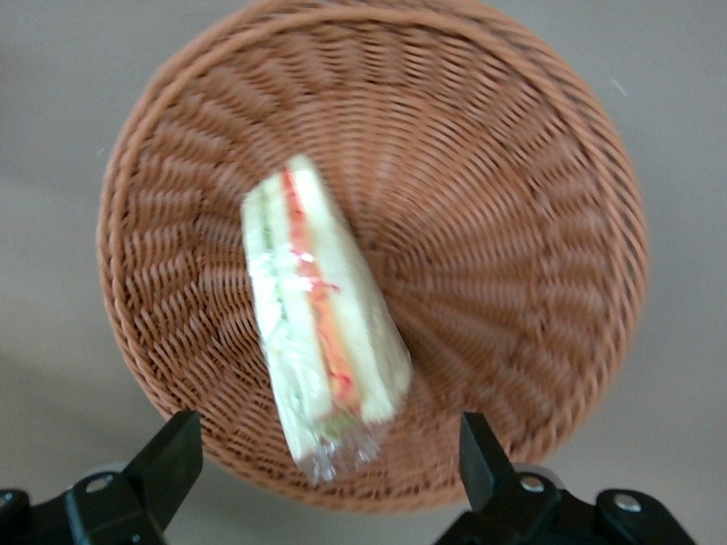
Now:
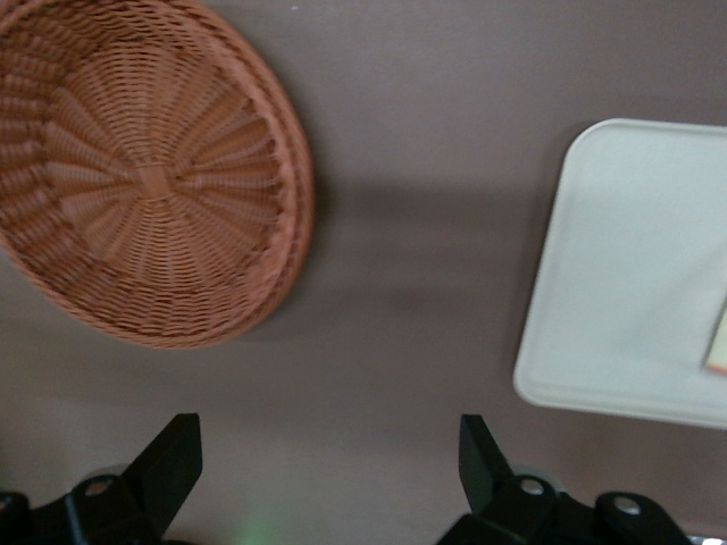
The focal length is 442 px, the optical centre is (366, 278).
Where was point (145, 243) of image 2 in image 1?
hidden
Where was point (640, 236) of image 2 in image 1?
out of view
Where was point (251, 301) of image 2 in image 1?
hidden
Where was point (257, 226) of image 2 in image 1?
[484, 355]
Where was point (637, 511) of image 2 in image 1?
on the gripper
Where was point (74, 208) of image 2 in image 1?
[214, 286]
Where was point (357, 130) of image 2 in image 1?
[653, 255]
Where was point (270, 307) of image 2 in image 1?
hidden
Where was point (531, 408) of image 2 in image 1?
out of view
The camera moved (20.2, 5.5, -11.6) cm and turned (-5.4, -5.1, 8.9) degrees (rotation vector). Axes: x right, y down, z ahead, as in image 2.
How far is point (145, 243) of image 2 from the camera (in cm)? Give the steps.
Match in image 1: hidden, so can't triangulate
Depth ≈ 41.0 cm
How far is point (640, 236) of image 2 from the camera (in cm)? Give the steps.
Match in image 1: out of view, so can't triangulate
Depth ≈ 37.3 cm
